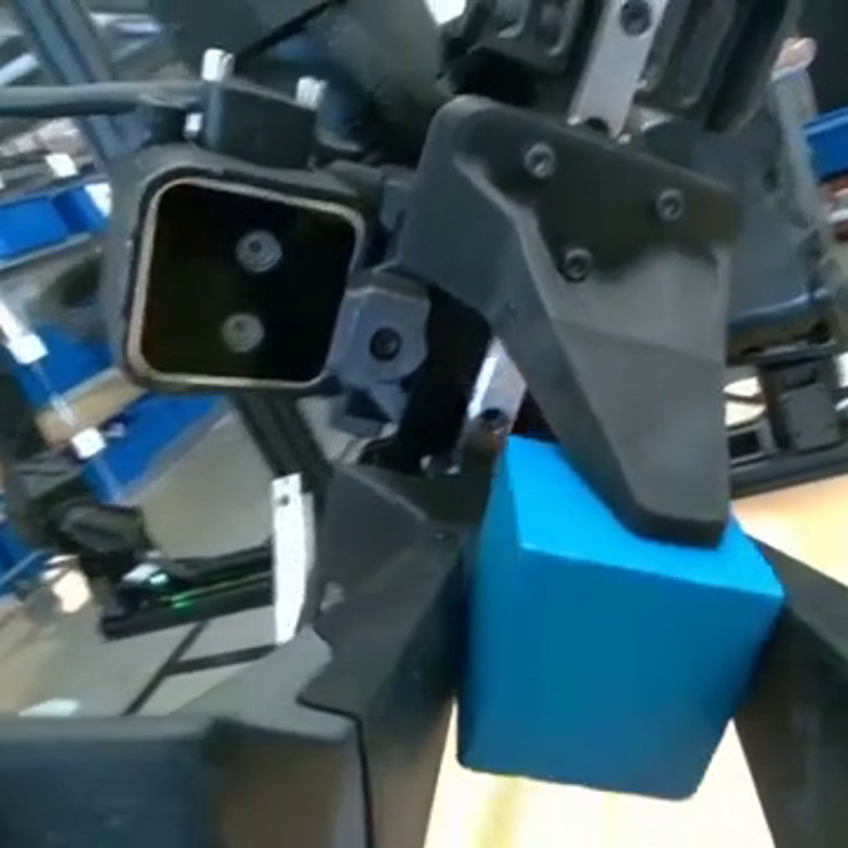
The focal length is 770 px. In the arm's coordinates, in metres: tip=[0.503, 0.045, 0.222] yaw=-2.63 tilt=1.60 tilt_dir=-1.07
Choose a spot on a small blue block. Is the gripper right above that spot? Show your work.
Small blue block: at (620, 625)
Where the gripper would land: (584, 559)
Offset right in the picture ≈ 0.003 m
Offset up in the picture ≈ -0.025 m
Picture right, in the arm's axes = (cos(yaw), sin(yaw)) = (cos(-2.63), sin(-2.63)) = (-0.872, -0.490)
Picture up, in the arm's axes = (-sin(yaw), cos(yaw)) = (0.490, -0.872)
Move = offset right · picture right + offset up · picture up = 0.003 · (-0.872, -0.490) + (-0.025) · (0.490, -0.872) = (-0.015, 0.020) m
Target = tip + move = (0.503, 0.045) + (-0.015, 0.020) = (0.488, 0.065) m
Length of the move = √((-0.015)² + 0.020²) = 0.025 m
Lined up (within 0.02 m)? 0.025 ≥ 0.02, so no
